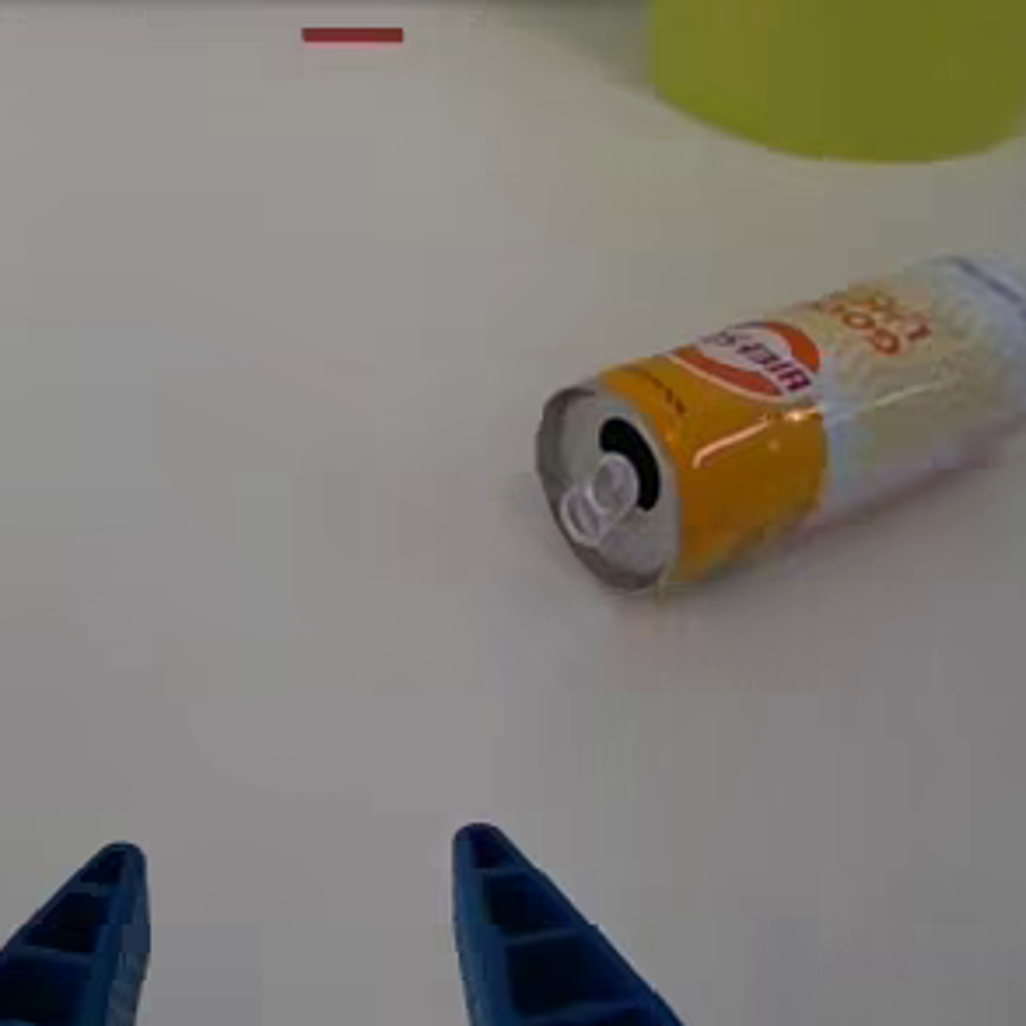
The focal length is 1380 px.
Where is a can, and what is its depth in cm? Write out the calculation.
Pixel: (705, 456)
Edges: (765, 317), (835, 519)
Size in the image = √((835 − 765)² + (519 − 317)²) = 214 px
Actual size ≈ 5.2 cm
Depth = focal length × actual size ÷ size in the image = 1380 × 5.2 ÷ 214 = 33.5 cm
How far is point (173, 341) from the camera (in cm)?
41.8
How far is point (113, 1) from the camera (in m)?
0.646
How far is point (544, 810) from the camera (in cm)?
28.1
